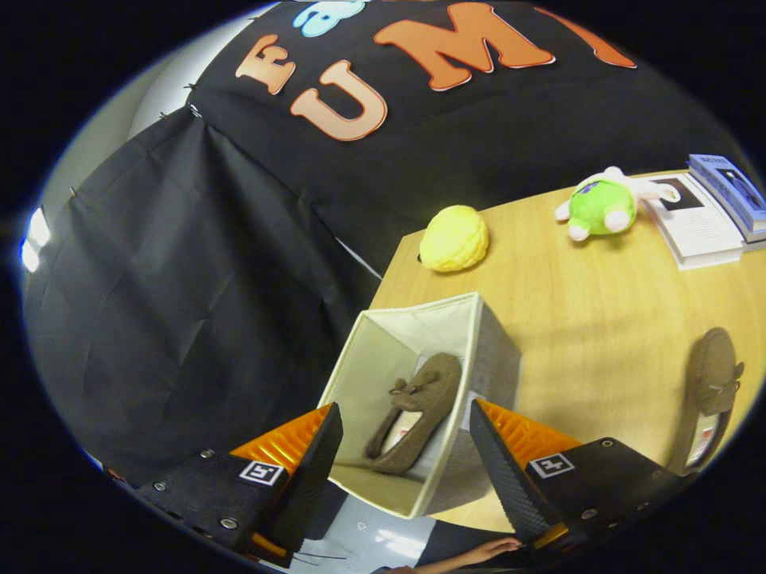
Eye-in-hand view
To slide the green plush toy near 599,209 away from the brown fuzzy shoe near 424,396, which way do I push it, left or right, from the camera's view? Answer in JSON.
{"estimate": "right"}
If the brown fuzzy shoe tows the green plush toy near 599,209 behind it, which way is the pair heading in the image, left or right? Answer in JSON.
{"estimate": "left"}
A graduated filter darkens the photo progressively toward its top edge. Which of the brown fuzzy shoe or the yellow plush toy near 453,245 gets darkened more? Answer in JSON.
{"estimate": "the yellow plush toy"}
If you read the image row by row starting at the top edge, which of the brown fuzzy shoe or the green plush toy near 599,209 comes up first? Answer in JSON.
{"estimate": "the green plush toy"}
